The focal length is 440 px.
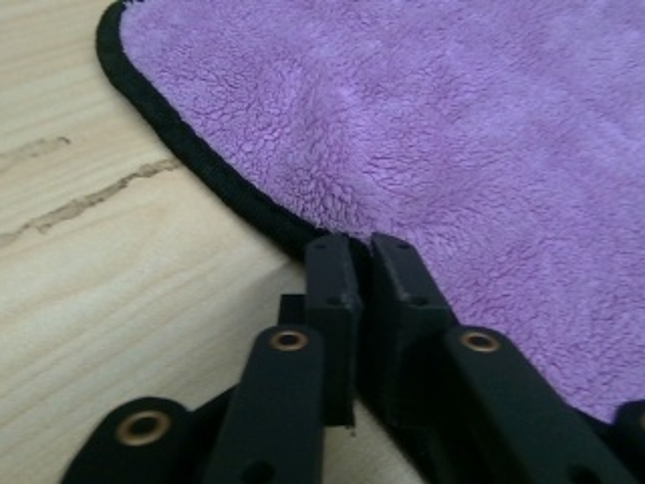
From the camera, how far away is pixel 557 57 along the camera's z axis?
0.171 meters

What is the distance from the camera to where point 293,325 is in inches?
2.91

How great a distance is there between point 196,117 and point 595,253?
130 millimetres

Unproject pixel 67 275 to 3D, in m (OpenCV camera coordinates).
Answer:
(-0.066, 0.009, 0.112)

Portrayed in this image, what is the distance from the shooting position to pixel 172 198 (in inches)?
4.94

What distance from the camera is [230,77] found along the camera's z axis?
150mm

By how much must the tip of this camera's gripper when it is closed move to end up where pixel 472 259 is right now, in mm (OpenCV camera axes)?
(35, -3, 13)

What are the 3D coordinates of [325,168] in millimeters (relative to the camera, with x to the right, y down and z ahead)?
(1, -23, 135)

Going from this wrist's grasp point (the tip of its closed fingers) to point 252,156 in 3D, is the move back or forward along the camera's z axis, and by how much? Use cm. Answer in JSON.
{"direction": "forward", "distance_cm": 2.2}

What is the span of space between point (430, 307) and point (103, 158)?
0.349 feet

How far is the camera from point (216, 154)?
0.436ft

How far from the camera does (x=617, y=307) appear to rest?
0.123 m

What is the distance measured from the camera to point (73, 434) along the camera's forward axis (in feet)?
0.313

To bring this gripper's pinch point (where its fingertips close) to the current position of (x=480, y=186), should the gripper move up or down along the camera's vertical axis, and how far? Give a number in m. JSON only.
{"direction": "up", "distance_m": 0.025}

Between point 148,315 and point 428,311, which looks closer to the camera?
point 428,311

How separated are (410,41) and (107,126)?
11.3 cm

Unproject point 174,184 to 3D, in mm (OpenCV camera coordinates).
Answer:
(-43, -17, 128)

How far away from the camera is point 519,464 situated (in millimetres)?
48

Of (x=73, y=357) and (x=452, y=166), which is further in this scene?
(x=452, y=166)

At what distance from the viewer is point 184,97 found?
0.144 m

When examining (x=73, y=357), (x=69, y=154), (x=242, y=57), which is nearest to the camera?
(x=73, y=357)

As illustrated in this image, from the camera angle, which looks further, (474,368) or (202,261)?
(202,261)

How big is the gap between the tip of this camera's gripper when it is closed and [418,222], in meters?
0.029

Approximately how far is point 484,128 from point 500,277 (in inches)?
2.20

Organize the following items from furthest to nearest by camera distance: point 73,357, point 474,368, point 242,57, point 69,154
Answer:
1. point 242,57
2. point 69,154
3. point 73,357
4. point 474,368

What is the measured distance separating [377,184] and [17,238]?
0.334 feet

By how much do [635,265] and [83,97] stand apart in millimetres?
179
